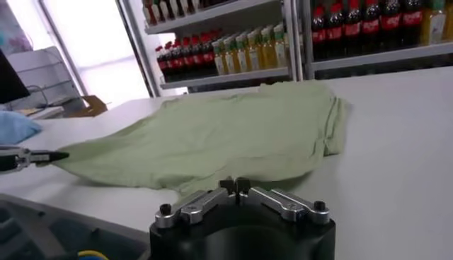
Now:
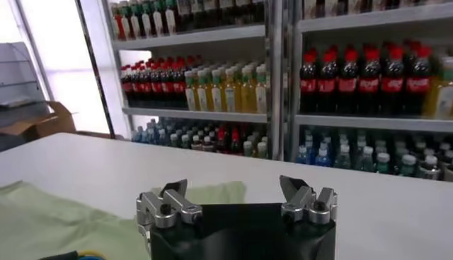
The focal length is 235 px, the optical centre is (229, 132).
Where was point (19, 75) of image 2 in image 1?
[55, 77]
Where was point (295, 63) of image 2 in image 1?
[305, 19]
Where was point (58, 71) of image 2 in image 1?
[89, 67]
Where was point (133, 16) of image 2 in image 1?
[161, 2]
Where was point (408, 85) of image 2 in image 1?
[404, 20]
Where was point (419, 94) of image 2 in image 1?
[414, 26]
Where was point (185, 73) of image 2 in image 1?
[212, 43]
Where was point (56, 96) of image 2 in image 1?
[90, 90]
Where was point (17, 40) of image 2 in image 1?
[49, 45]
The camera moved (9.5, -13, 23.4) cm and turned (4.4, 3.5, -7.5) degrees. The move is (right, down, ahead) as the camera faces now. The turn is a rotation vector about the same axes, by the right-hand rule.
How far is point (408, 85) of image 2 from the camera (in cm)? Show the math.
In image 1: (404, 20)
Lens distortion: small
Corrected for the turn = (404, 20) rotated by (-4.4, -3.5, 7.5) degrees = (389, 66)
Parallax in x = 389 − 408 = -19 px
Pixels from centre = 389 − 229 = 160 px
Depth = (focal length × move right − pixels from centre × move ahead) / parallax = (235 × 9.5 − 160 × 23.4) / (-19) = (2232.5 − 3744) / (-19) = -1511.5 / (-19) = 79.6 cm
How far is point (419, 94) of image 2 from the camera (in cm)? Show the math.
In image 1: (414, 26)
Lens distortion: small
Corrected for the turn = (414, 26) rotated by (-4.4, -3.5, 7.5) degrees = (397, 73)
Parallax in x = 397 − 419 = -22 px
Pixels from centre = 397 − 229 = 168 px
Depth = (focal length × move right − pixels from centre × move ahead) / parallax = (235 × 9.5 − 168 × 23.4) / (-22) = (2232.5 − 3931.2) / (-22) = -1698.7 / (-22) = 77.2 cm
